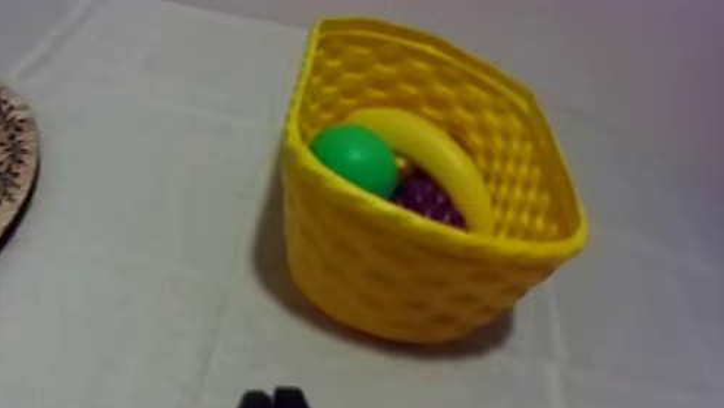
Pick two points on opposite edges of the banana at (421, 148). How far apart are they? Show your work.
Actual span ≈ 10.8 cm
Opposite edges: (378, 109), (492, 212)
Span in pixels = √((492 - 378)² + (212 - 109)²) = 154 px
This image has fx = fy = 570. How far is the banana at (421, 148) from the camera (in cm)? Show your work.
Distance = focal length · actual span / span in pixels = 570 · 10.8 / 154 = 40.0 cm
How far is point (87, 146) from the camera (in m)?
0.382
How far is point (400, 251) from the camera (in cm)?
26.2
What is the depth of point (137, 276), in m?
0.319
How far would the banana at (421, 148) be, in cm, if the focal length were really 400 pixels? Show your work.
Distance = focal length · actual span / span in pixels = 400 · 10.8 / 154 = 28.1 cm
